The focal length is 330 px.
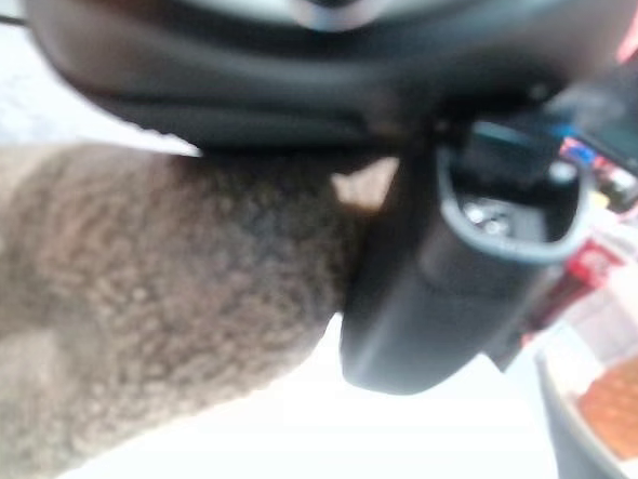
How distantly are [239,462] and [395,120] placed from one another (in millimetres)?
157

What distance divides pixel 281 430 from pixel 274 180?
0.141 meters

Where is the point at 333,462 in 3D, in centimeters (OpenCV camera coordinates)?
(0.8, 11.6, 16.5)

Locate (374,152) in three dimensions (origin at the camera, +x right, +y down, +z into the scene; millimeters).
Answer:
(12, -18, 70)

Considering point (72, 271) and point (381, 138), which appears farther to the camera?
point (72, 271)

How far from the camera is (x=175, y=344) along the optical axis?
85 millimetres

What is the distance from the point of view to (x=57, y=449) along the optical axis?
85 mm

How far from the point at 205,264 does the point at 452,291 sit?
0.059 meters

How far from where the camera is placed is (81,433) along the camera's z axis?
83mm

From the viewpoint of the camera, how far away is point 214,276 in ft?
0.274

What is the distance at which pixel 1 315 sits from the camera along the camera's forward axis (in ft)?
0.289

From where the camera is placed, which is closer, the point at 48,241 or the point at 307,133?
the point at 307,133

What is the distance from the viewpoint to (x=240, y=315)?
84 mm

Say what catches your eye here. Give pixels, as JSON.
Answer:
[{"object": "cloth", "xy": [134, 319]}]

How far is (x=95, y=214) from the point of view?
0.084 metres

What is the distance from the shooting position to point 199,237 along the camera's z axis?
3.26 inches

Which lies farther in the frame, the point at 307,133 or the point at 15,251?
the point at 15,251

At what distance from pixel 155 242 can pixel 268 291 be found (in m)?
0.031
